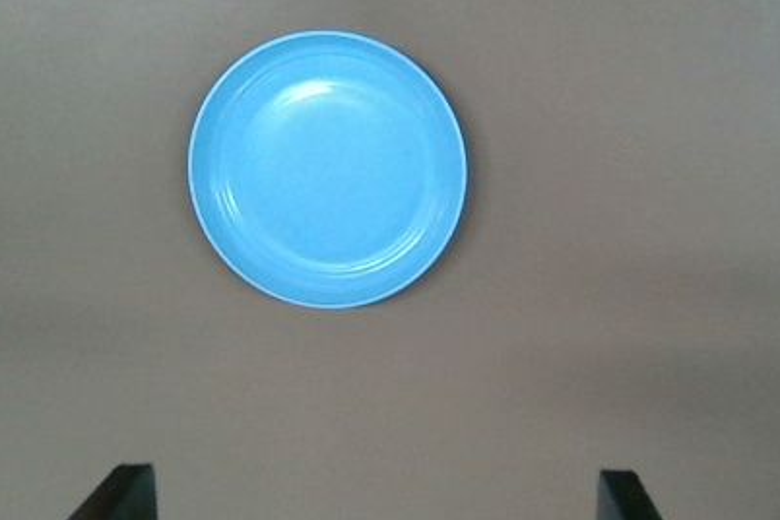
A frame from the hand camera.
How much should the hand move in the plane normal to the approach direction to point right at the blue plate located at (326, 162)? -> Left 64mm / up 53mm
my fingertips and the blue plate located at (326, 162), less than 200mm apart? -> No
